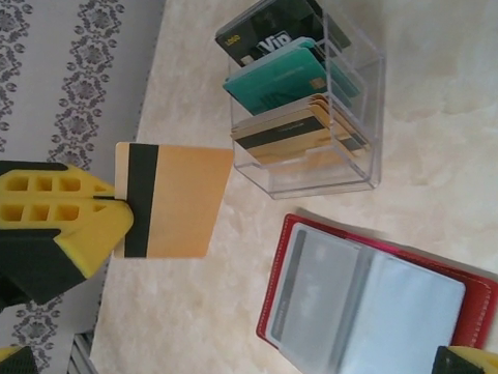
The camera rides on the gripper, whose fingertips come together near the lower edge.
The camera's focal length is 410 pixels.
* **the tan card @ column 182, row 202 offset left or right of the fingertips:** left 1 in
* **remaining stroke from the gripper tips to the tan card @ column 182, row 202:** 5 in
